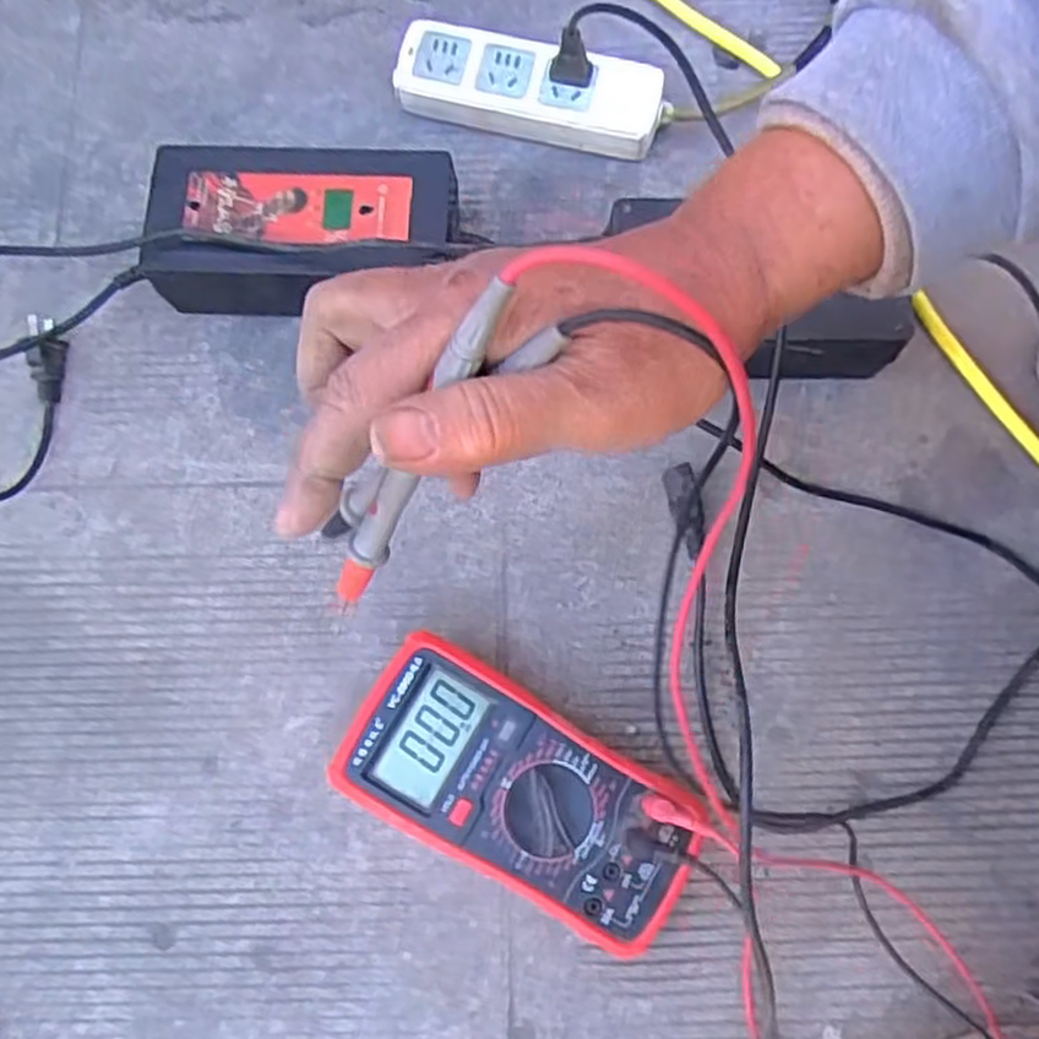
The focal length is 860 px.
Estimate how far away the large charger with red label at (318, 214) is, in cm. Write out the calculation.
Edge pixels: (142, 229), (454, 235)
Actual span ≈ 18.8 cm
Span in pixels = √((454 - 142)² + (235 - 229)²) = 312 px
Distance from the camera = focal length × actual span / span in pixels = 860 × 18.8 / 312 = 51.8 cm
